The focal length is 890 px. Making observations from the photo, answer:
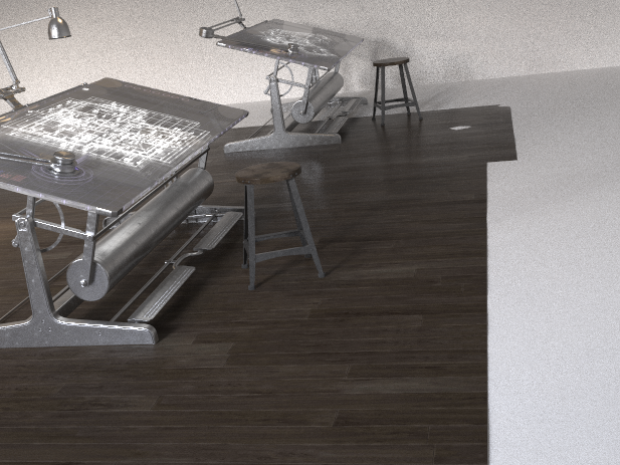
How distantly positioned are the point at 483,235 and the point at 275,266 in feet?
3.48

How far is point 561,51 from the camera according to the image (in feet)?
29.9

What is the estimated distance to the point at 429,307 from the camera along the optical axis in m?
3.72

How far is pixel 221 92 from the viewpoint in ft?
32.5

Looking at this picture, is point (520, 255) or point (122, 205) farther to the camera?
point (520, 255)

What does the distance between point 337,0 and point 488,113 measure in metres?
2.64

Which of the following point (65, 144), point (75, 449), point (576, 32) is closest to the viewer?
point (75, 449)

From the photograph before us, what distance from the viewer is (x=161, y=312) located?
13.2ft

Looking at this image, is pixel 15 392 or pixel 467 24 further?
pixel 467 24

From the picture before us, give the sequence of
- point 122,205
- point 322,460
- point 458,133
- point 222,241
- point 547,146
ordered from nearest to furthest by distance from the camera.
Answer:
point 322,460, point 122,205, point 222,241, point 547,146, point 458,133

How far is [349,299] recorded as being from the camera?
390cm

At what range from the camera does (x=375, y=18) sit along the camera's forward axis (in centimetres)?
934

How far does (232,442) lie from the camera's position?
2858 millimetres

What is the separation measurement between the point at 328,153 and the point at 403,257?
2599mm

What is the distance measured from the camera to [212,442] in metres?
2.87

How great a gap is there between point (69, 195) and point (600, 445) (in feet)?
6.87

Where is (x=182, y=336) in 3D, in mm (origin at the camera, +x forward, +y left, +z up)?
(3729, 537, -439)

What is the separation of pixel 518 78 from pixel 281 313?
19.7 feet

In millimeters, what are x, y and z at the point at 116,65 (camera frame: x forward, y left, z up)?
(10031, 2208, 1899)

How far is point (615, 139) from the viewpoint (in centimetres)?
613

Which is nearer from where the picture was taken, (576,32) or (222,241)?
(222,241)

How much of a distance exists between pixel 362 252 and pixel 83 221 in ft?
7.04

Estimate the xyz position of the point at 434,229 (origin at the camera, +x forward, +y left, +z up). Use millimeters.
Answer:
(4713, -654, 16)
